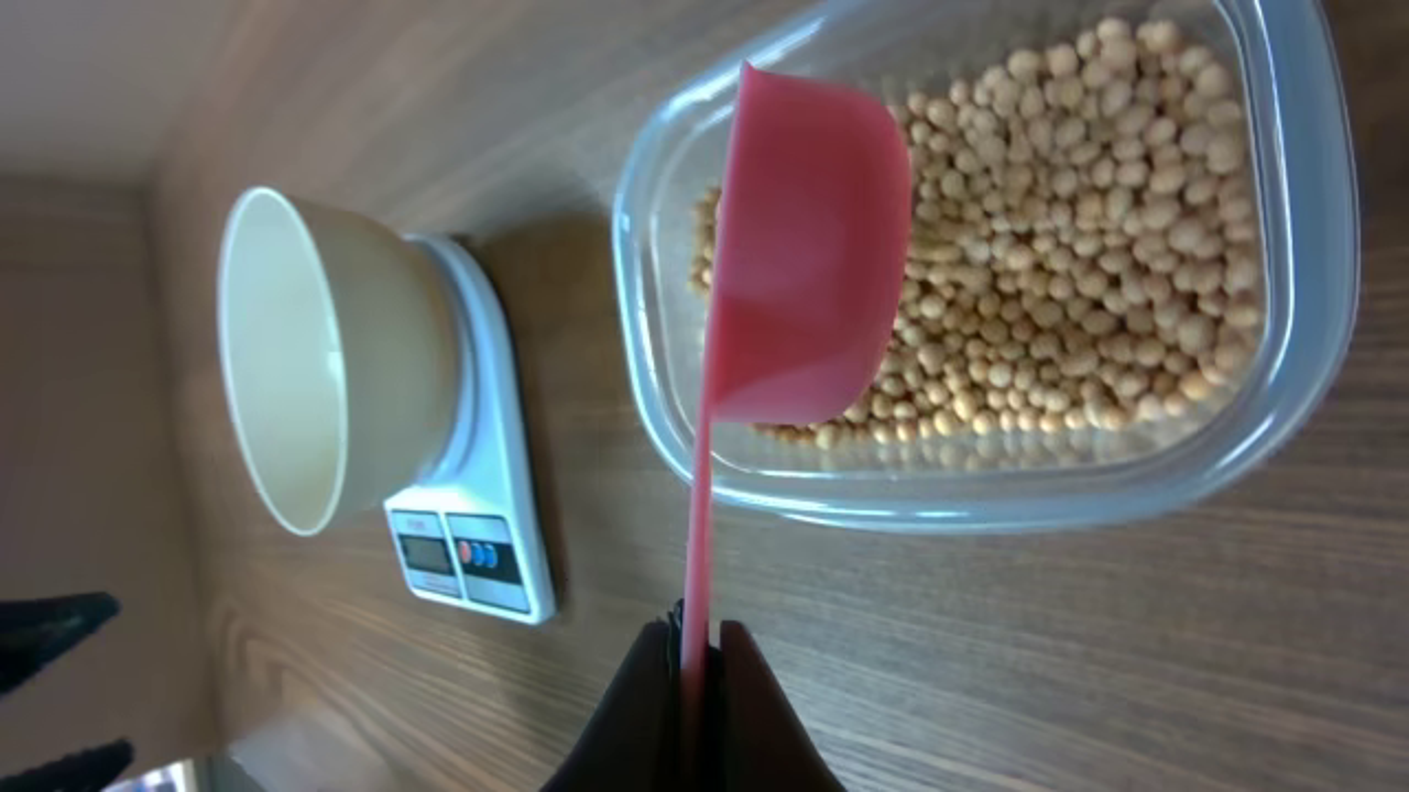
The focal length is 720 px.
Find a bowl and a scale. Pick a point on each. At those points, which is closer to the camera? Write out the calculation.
Bowl: pixel (324, 262), depth ≈ 29.0 cm
Scale: pixel (463, 518), depth ≈ 39.8 cm
Compare the depths: 29.0 < 39.8
Closer: bowl
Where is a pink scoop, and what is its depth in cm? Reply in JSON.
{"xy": [815, 205], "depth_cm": 11.6}
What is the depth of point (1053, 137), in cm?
16.5
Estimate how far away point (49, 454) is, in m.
0.877
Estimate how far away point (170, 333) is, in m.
0.923
